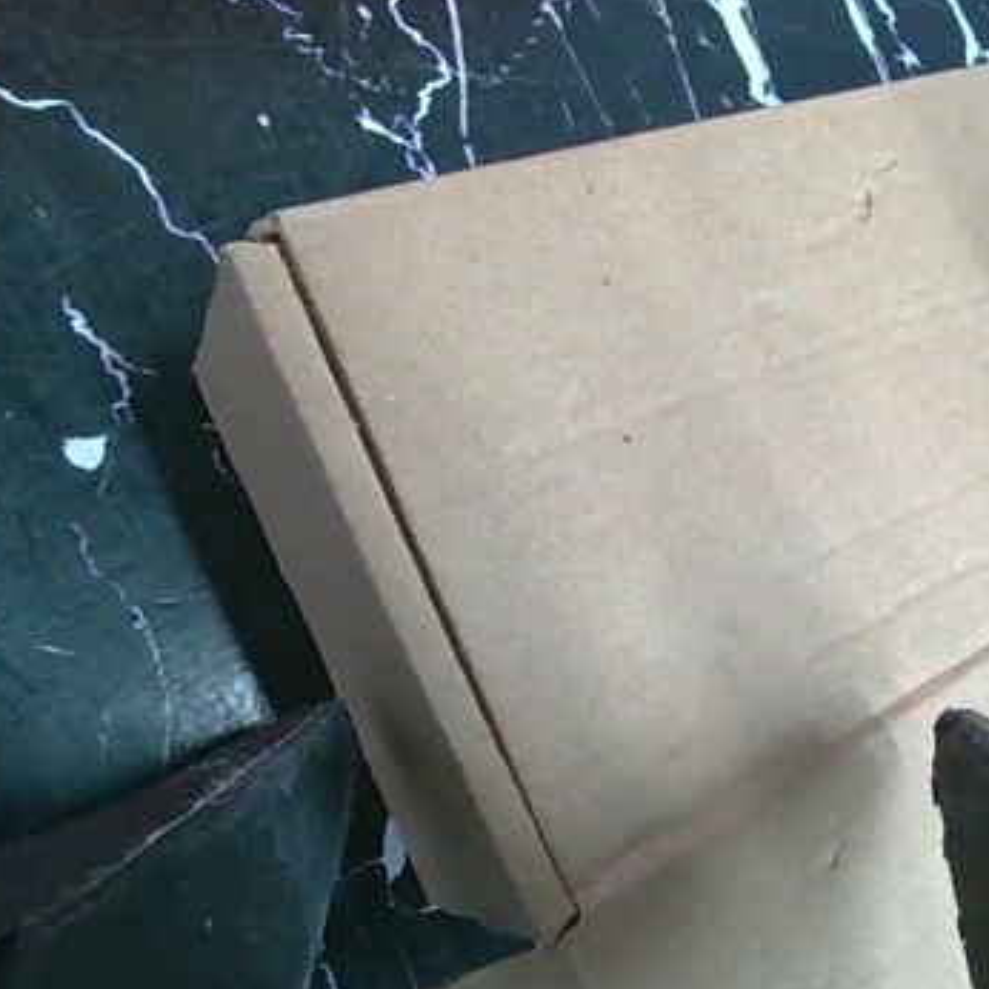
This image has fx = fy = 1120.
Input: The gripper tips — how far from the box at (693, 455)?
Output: Approx. 0.039 meters
